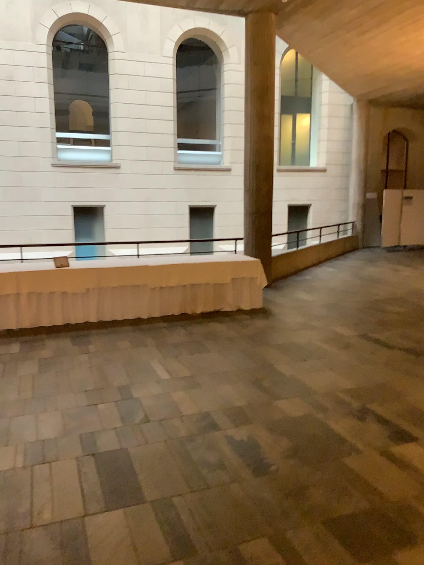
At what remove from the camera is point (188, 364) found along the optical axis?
465cm

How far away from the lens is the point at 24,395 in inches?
152

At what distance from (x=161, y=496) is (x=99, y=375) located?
6.43 ft

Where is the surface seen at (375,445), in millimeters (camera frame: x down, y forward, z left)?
(1103, 3066, -1069)

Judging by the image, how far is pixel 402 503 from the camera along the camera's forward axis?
2.48 meters

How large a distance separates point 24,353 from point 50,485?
257 centimetres

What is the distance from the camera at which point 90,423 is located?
3363mm

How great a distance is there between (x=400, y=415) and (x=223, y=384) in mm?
1442

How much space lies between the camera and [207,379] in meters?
4.23

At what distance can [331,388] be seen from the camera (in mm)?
4031

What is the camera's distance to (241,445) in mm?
3062

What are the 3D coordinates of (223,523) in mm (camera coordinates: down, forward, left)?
(1214, 2318, -59)

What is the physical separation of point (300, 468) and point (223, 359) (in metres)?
2.04

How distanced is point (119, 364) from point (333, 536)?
284 cm

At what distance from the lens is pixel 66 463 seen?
2850mm

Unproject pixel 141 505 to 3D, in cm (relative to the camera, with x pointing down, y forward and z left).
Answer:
(119, 245, 36)

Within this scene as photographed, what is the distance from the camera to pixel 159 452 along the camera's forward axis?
9.77 ft
